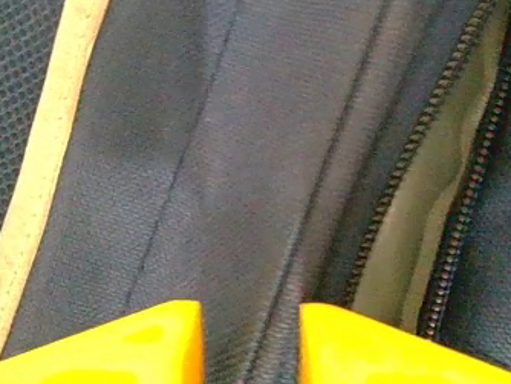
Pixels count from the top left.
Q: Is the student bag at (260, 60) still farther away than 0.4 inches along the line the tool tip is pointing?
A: Yes
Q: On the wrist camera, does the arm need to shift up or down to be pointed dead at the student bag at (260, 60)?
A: Up
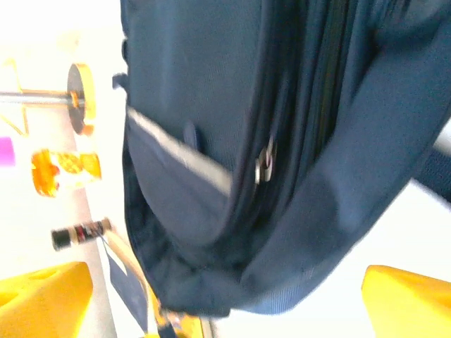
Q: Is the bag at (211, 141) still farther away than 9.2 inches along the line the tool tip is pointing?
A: No
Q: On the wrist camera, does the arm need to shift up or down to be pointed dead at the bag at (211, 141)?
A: Up
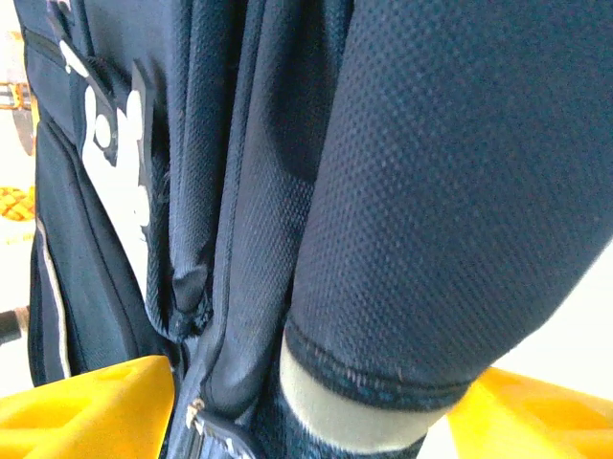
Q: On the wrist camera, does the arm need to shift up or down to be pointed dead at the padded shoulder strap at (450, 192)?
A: Up
